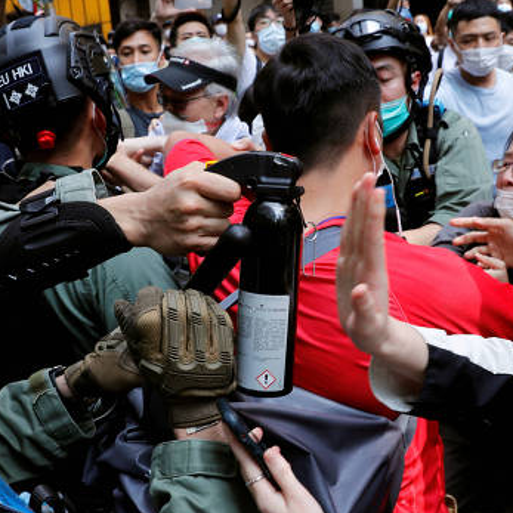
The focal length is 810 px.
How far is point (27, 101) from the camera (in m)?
1.105
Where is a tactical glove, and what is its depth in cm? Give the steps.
Pixel: (181, 351)
Edges: (148, 287), (218, 419)
Apparent size = sqrt((218 - 148)^2 + (419 - 287)^2) = 149 px
Physical size: about 14.2 cm
Depth = focal length * physical size / apparent size = 810 * 14.2 / 149 = 77.2 cm
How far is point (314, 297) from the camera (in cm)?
95.3
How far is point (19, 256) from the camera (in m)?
0.921
